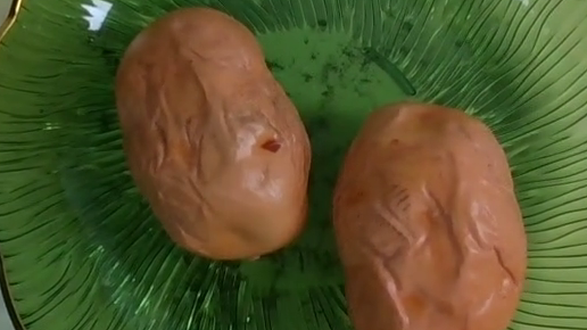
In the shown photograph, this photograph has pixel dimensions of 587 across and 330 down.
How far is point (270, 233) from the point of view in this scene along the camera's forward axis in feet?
1.200

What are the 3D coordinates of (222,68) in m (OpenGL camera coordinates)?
(-0.025, 0.033, -0.357)

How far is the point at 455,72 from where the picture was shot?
42.1cm

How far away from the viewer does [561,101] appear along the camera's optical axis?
16.05 inches

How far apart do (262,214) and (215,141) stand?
3.1 cm

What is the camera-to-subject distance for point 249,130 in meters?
0.356

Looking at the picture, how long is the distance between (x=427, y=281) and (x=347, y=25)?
0.411 feet

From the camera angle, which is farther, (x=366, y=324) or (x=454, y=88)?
(x=454, y=88)

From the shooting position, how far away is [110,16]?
16.05 inches

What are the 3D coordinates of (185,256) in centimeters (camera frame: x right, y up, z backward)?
(-4.2, -3.6, -40.3)

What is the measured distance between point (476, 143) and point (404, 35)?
8.1cm

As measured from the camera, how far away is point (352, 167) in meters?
0.368

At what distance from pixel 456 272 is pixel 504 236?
0.022 meters

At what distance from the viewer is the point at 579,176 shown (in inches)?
15.76

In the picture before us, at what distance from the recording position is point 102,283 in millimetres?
393

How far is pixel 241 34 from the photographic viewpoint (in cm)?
36.9

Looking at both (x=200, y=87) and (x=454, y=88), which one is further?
(x=454, y=88)

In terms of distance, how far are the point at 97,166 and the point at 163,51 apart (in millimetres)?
67

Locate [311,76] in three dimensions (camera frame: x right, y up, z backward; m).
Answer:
(0.007, 0.036, -0.423)

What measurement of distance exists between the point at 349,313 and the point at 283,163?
2.34 inches
